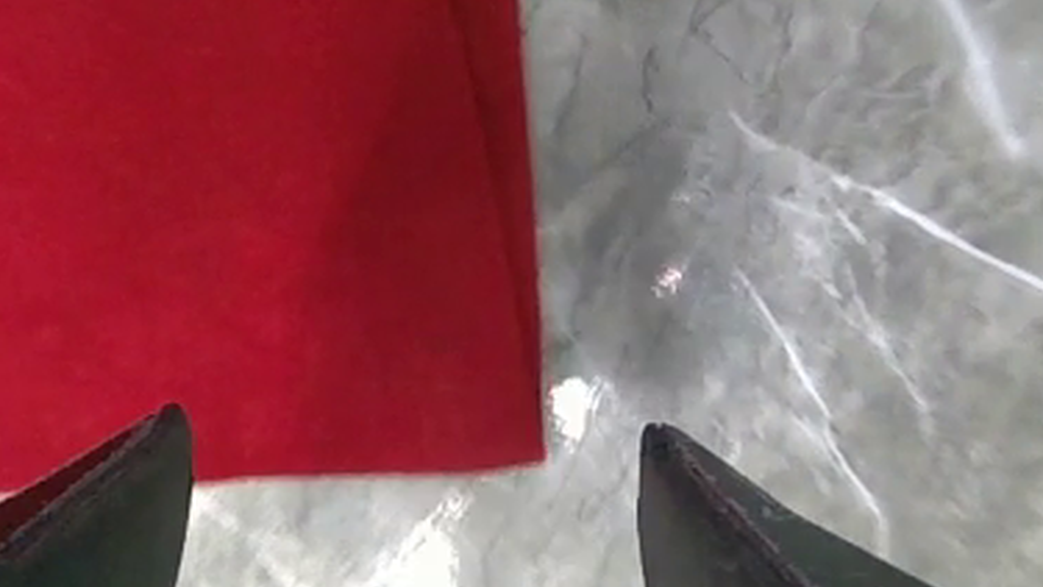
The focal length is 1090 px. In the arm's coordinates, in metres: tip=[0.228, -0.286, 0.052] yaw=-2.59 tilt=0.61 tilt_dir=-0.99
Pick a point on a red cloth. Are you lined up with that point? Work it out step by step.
Red cloth: pixel (48, 43)
Spot straight below the gripper: (430, 346)
Error right in the picture: about -0.062 m
Error up in the picture: about 0.052 m
Picture right, in the arm's axes = (cos(yaw), sin(yaw)) = (cos(-2.59), sin(-2.59)) = (-0.852, -0.524)
Picture up, in the arm's axes = (-sin(yaw), cos(yaw)) = (0.524, -0.852)
Move = error right * picture right + error up * picture up = -0.062 * (-0.852, -0.524) + 0.052 * (0.524, -0.852) = (0.080, -0.012) m
Target = tip + move = (0.228, -0.286) + (0.080, -0.012) = (0.308, -0.298) m
Distance to move = sqrt(0.080^2 + (-0.012)^2) = 0.081 m
Lined up (within 0.02 m)? 0.081 >= 0.02, so no
